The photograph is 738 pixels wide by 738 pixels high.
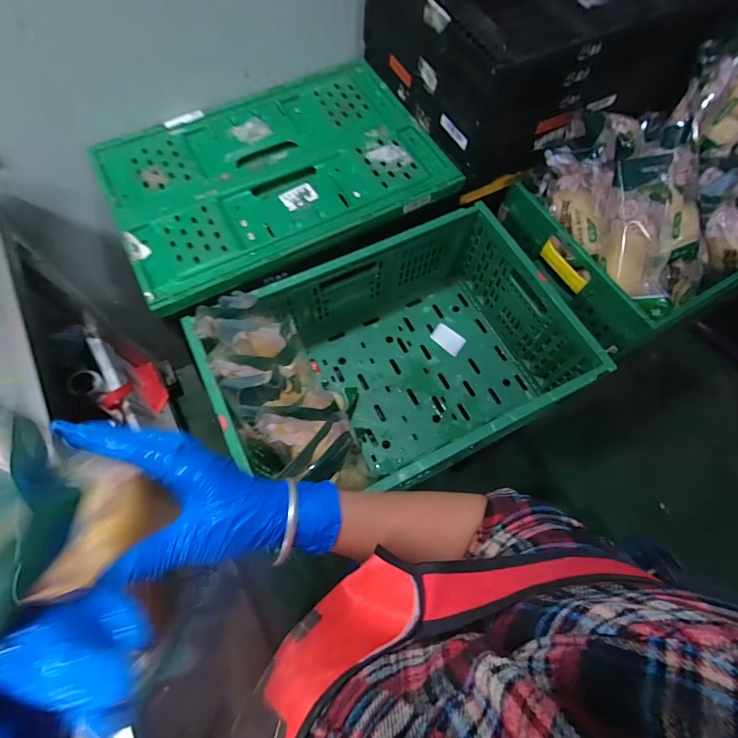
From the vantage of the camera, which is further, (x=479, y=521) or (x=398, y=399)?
(x=398, y=399)

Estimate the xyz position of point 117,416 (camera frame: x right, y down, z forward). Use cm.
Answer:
(-55.6, 10.5, 87.3)

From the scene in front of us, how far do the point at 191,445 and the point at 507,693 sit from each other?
24.9 centimetres

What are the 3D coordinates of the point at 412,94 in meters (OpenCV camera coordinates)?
(0.081, -0.507, 0.729)

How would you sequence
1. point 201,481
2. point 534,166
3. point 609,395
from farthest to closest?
point 609,395 → point 534,166 → point 201,481

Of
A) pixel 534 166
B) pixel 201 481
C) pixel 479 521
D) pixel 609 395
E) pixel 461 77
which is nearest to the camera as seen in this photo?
pixel 201 481

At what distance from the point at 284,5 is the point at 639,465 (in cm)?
164.4

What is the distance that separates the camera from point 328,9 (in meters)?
0.72

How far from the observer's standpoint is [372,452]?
2.548ft

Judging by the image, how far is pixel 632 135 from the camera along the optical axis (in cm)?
66.8

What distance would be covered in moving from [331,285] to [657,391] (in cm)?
126.9

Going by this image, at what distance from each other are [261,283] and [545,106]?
551 millimetres

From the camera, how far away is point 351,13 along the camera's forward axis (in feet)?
2.42

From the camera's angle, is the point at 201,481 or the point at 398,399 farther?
the point at 398,399

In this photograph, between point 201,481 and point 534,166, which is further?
point 534,166

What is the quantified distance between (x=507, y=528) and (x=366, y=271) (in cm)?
54.7

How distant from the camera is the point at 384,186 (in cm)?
69.9

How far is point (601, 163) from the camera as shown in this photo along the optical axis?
2.218 ft

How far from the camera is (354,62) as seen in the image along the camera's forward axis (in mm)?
799

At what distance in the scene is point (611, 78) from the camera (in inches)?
25.55

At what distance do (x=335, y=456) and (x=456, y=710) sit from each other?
38.0 cm

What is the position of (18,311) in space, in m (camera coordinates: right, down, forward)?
(-0.544, -0.089, 0.612)

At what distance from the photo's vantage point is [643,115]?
0.77m
